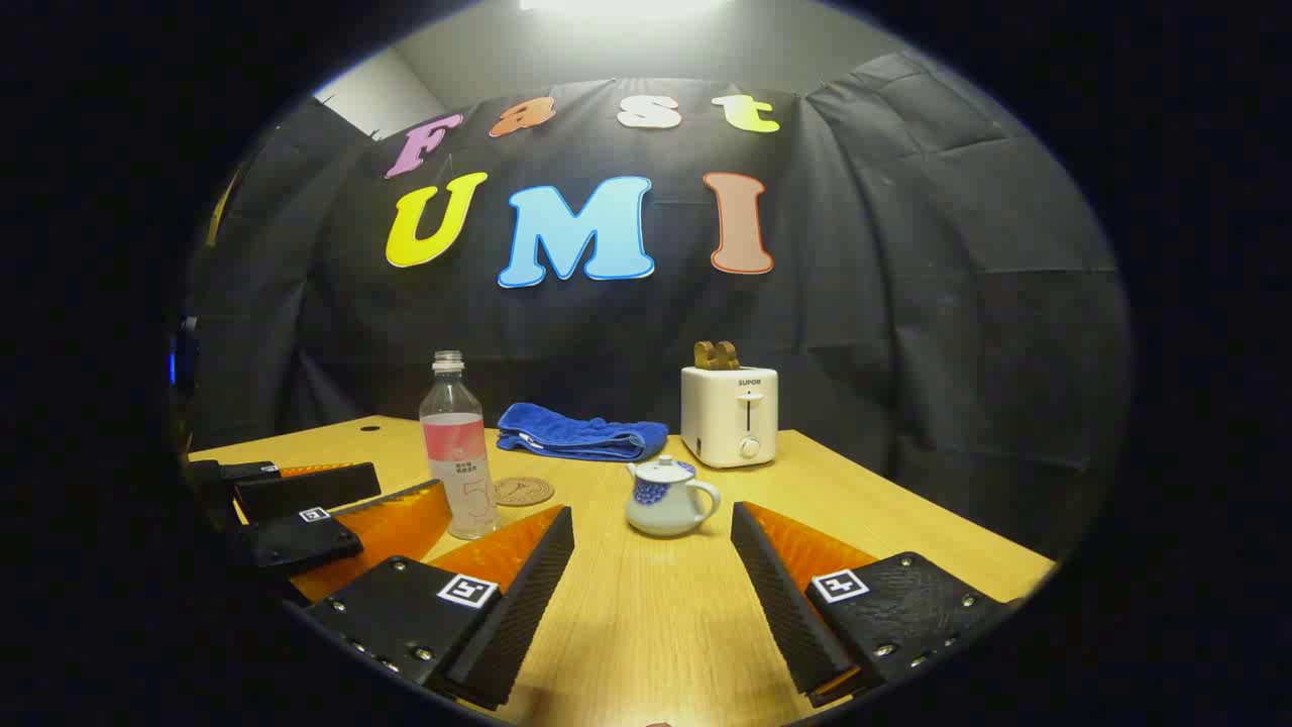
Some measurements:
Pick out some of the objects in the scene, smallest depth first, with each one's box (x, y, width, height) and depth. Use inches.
- clear plastic bottle: [419, 350, 81, 189]; 9.3 in
- white blue teapot: [626, 455, 95, 81]; 11.2 in
- round wooden coaster: [495, 477, 59, 30]; 14.5 in
- white toaster: [680, 367, 98, 101]; 17.9 in
- blue towel: [498, 403, 170, 58]; 23.4 in
- yellow letter U: [387, 173, 101, 95]; 23.9 in
- blue letter M: [498, 177, 156, 111]; 25.7 in

